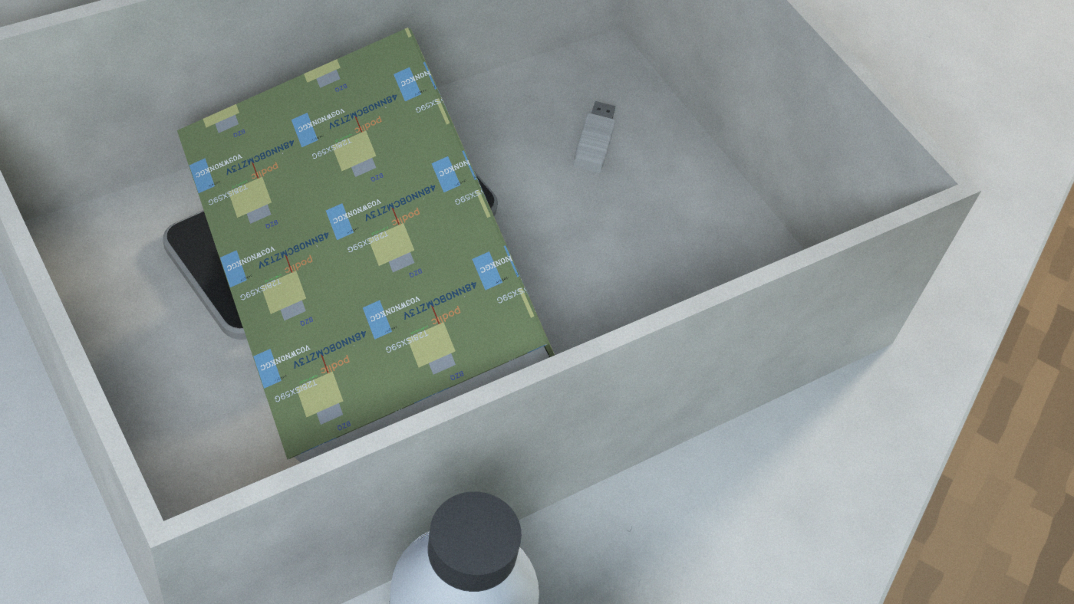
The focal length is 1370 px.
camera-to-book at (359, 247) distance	23.3 inches
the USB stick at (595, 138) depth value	29.3 inches
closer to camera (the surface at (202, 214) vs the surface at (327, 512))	The surface at (327, 512)
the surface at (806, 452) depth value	25.8 inches
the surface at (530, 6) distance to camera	29.6 inches
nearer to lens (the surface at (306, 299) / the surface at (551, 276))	The surface at (306, 299)
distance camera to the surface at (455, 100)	29.9 inches
